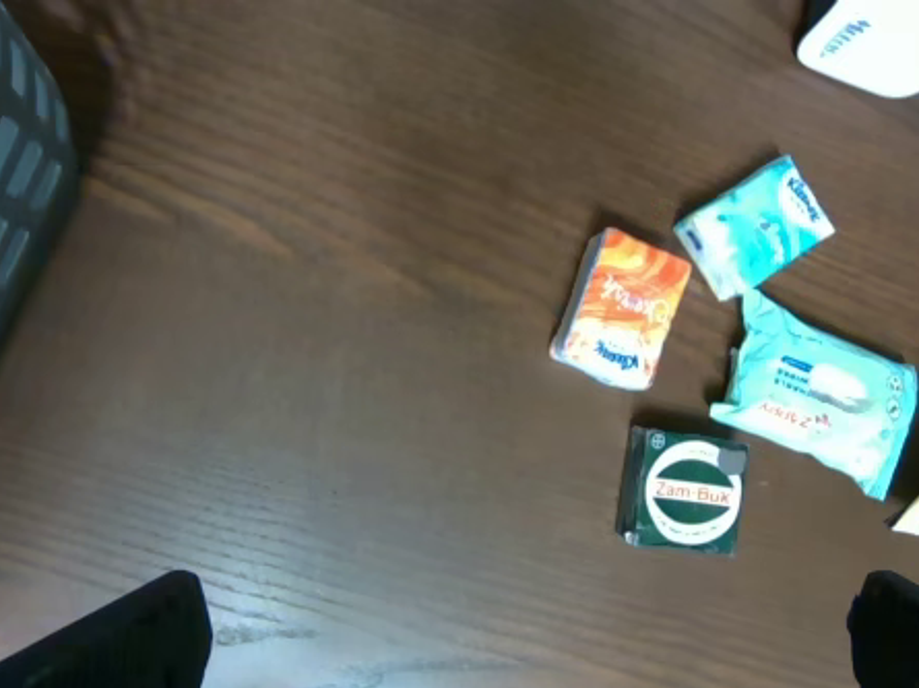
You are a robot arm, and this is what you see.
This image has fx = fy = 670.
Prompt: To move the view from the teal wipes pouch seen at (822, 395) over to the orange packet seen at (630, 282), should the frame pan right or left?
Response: Left

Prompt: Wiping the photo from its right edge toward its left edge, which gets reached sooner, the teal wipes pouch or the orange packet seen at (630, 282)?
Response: The teal wipes pouch

